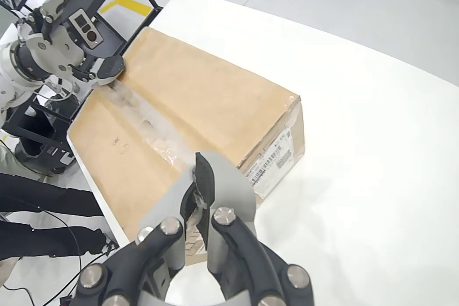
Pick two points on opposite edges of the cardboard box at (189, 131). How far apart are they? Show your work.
True size ≈ 23.8 cm
Endpoints: (118, 221), (241, 68)
Apparent size = √((241 - 118)² + (221 - 68)²) = 196 px
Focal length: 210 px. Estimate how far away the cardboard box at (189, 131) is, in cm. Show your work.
Depth = focal length × true size / apparent size = 210 × 23.8 / 196 = 25.5 cm
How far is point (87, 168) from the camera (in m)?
0.318
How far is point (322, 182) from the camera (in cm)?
32.3
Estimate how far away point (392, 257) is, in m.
0.264
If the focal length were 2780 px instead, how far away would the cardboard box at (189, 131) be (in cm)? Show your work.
Depth = focal length × true size / apparent size = 2780 × 23.8 / 196 = 337.6 cm
